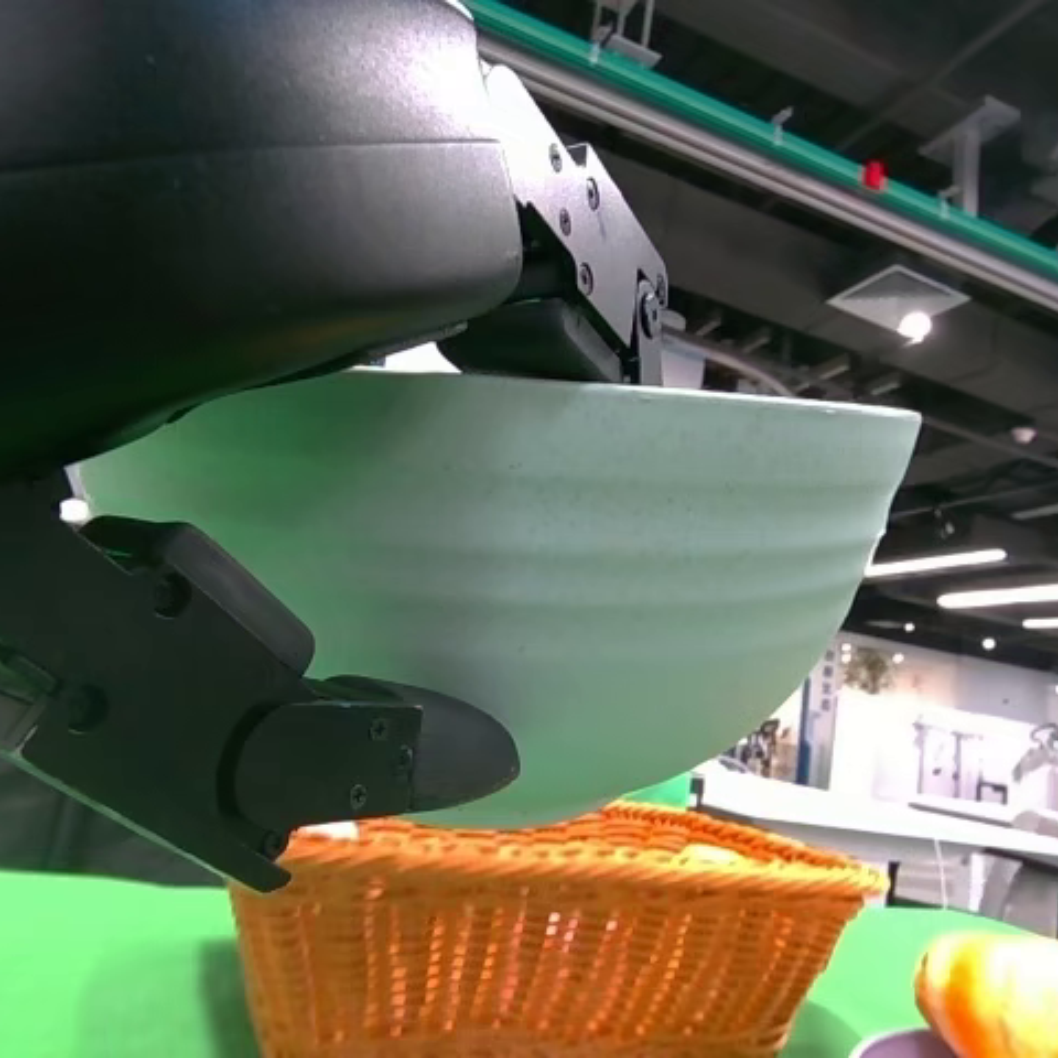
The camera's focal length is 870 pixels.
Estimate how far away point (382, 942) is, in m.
0.31
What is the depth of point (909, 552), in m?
6.82
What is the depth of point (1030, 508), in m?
6.61
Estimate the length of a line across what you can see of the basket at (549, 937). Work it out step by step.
Real size ≈ 24.8 cm
Edges: (236, 930), (843, 930)
Size in the image = 843 − 236 = 607 px
